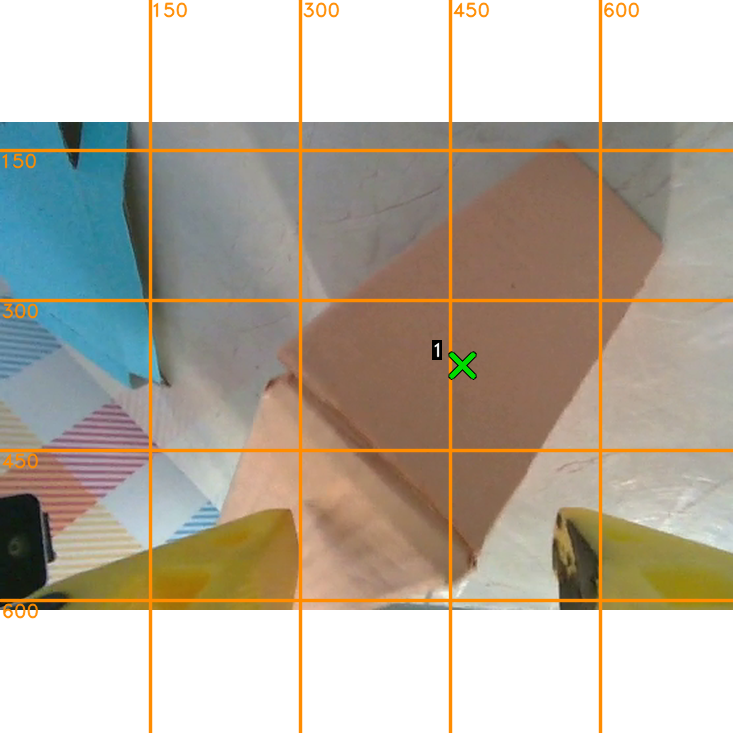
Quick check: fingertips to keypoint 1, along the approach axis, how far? About 1.0 cm, forward only.
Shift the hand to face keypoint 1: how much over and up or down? I'd say 0.6 cm right and 3.0 cm up.
